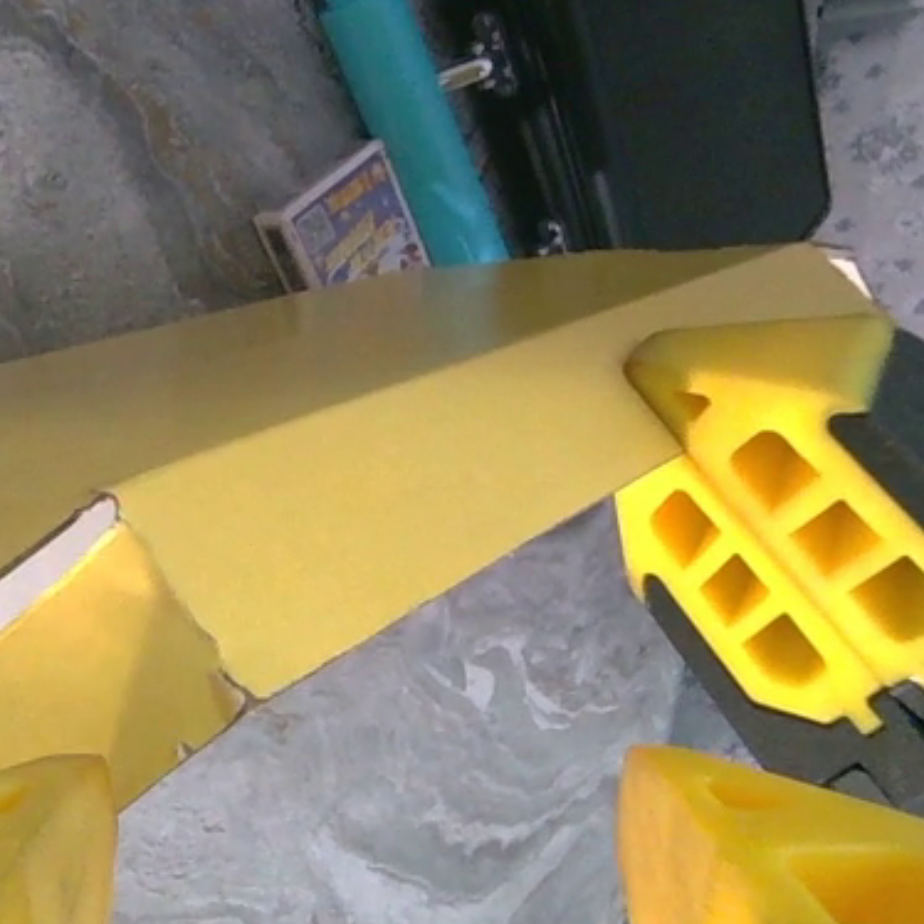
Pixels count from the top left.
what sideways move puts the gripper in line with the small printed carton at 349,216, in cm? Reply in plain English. The off-center distance of the small printed carton at 349,216 from the gripper centerline is 0.4 cm left.
